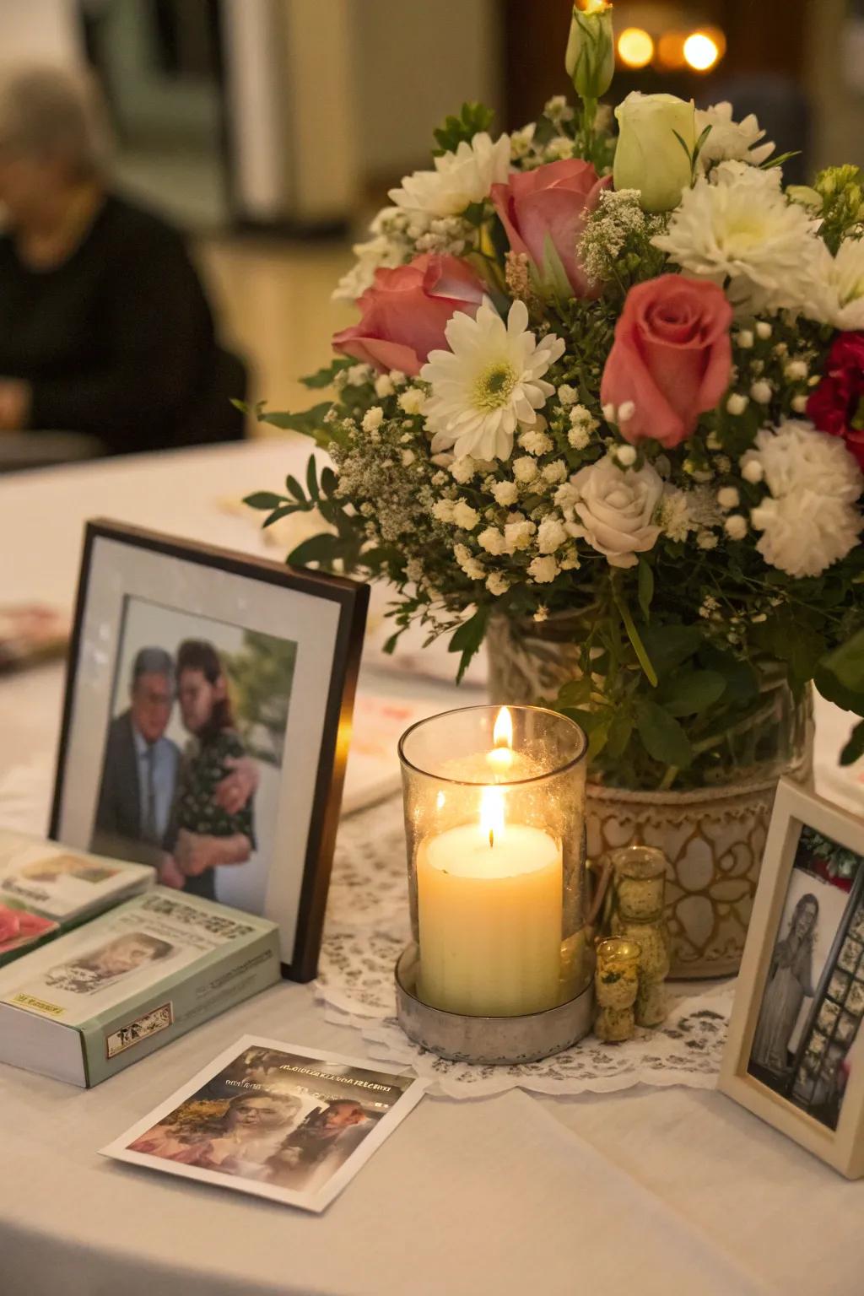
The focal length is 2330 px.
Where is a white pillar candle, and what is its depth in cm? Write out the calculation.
Location: (490, 915)
Endpoints: (490, 788), (490, 1013)
Size in the image = 1013 - 788 = 225 px
Real size ≈ 11.3 cm
Distance from the camera = focal length * real size / size in the image = 2330 * 11.3 / 225 = 117.0 cm
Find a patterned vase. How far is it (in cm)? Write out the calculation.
Location: (677, 819)
Endpoints: (503, 619), (754, 894)
Size in the image = sqrt((754 - 503)^2 + (894 - 619)^2) = 372 px
Real size ≈ 19.7 cm
Distance from the camera = focal length * real size / size in the image = 2330 * 19.7 / 372 = 123.4 cm
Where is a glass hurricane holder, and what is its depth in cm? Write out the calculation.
Location: (495, 860)
Endpoints: (493, 706), (500, 1015)
Size in the image = sqrt((500 - 493)^2 + (1015 - 706)^2) = 309 px
Real size ≈ 15.6 cm
Distance from the camera = focal length * real size / size in the image = 2330 * 15.6 / 309 = 117.6 cm
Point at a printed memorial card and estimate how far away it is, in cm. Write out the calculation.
Location: (273, 1121)
Endpoints: (103, 1150), (418, 1100)
Size in the image = sqrt((418 - 103)^2 + (1150 - 1100)^2) = 319 px
Real size ≈ 15.6 cm
Distance from the camera = focal length * real size / size in the image = 2330 * 15.6 / 319 = 113.9 cm
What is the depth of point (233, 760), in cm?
129.6
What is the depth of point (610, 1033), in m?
1.19
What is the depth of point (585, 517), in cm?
110.9
